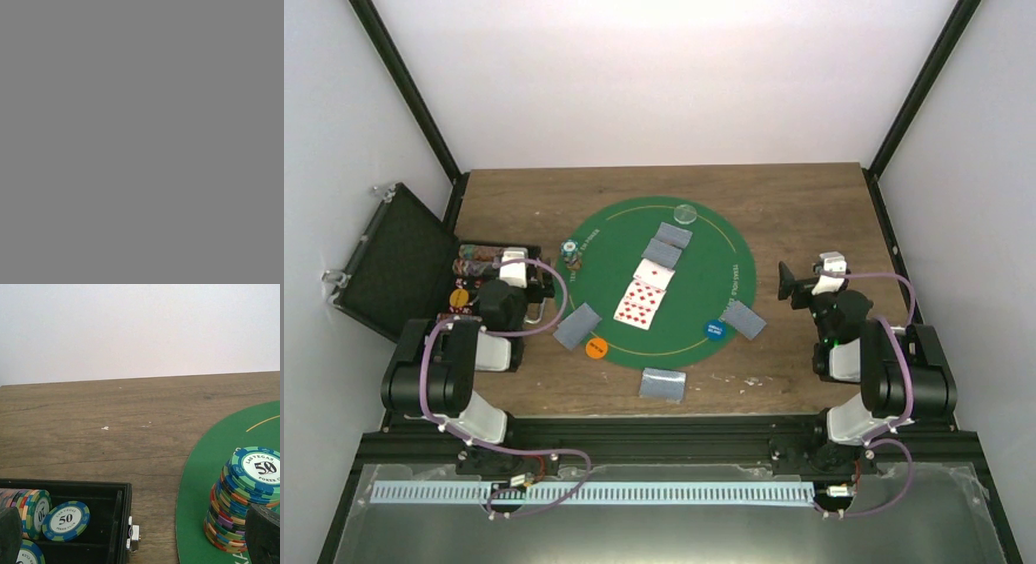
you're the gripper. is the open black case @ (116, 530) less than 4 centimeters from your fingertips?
No.
